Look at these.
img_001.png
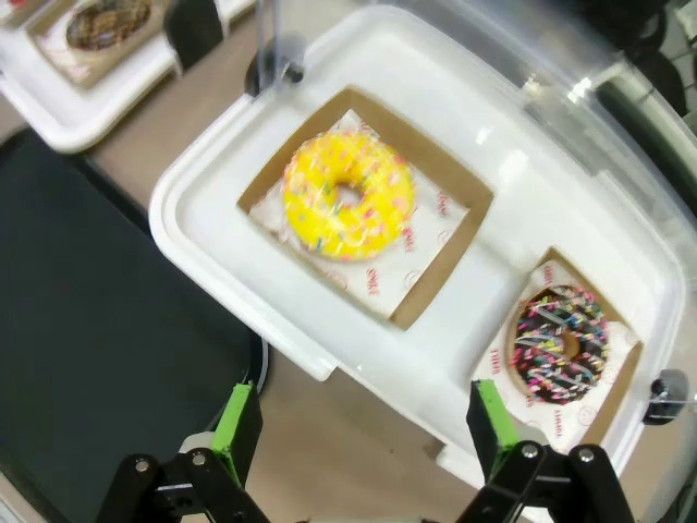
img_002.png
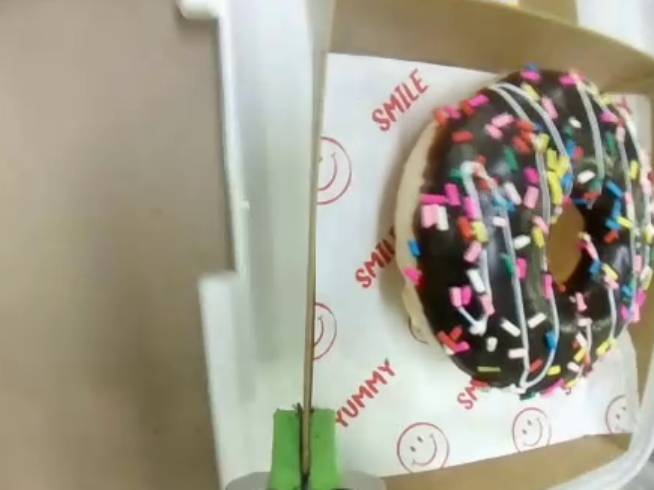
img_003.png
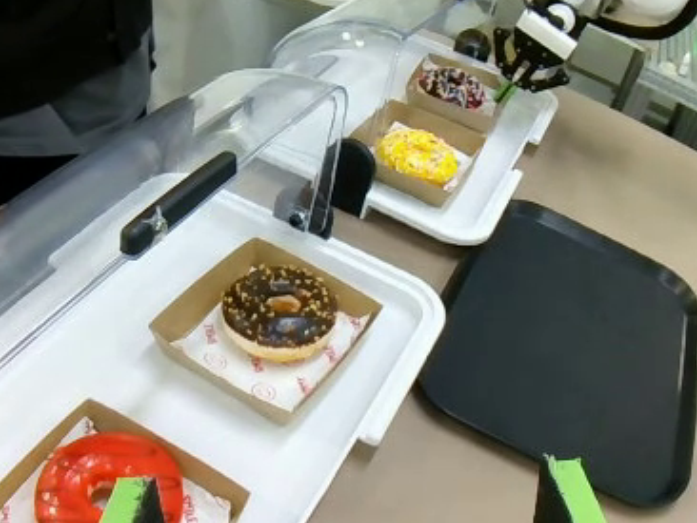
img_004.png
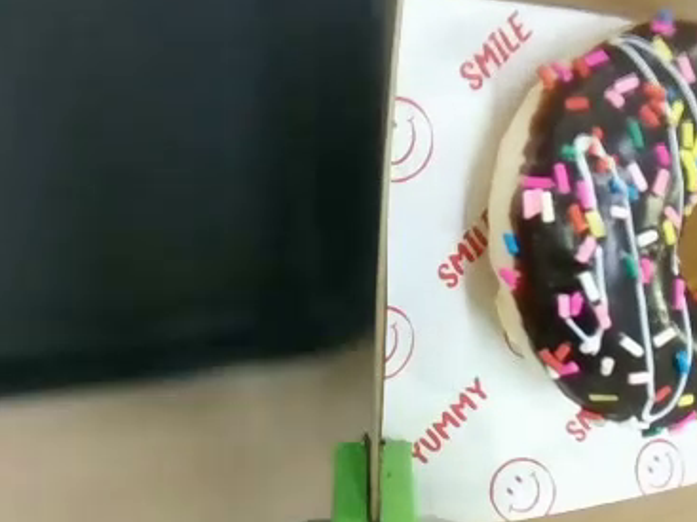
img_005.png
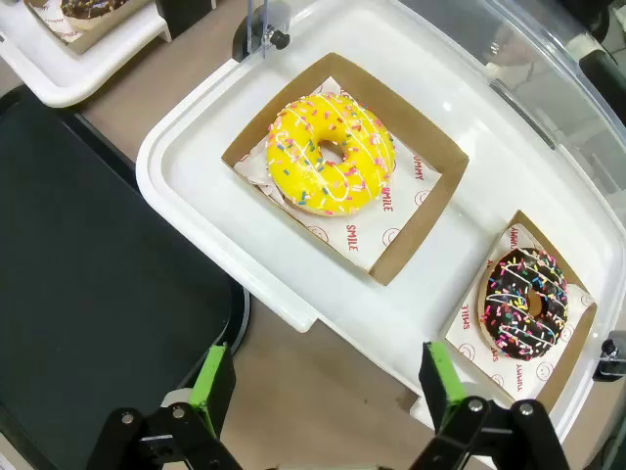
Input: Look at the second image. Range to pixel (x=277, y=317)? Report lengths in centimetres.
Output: 22.9
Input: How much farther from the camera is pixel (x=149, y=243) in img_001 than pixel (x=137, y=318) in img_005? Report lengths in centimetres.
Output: 3.6
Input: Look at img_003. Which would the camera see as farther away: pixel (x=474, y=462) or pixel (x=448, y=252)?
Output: pixel (x=448, y=252)
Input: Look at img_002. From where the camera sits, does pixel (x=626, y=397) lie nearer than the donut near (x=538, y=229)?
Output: no
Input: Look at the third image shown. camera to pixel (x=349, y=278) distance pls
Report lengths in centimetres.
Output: 61.1
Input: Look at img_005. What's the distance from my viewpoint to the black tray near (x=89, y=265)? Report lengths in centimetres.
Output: 23.6
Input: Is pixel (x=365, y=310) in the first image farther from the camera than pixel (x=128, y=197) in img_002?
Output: yes
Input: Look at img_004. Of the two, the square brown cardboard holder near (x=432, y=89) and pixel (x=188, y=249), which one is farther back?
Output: pixel (x=188, y=249)
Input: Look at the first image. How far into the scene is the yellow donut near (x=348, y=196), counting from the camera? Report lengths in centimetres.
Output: 27.1
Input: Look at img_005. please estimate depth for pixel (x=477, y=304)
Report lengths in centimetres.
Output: 26.2
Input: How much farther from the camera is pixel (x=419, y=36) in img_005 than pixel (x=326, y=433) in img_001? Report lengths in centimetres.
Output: 4.2
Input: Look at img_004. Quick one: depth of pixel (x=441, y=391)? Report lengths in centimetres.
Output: 14.2
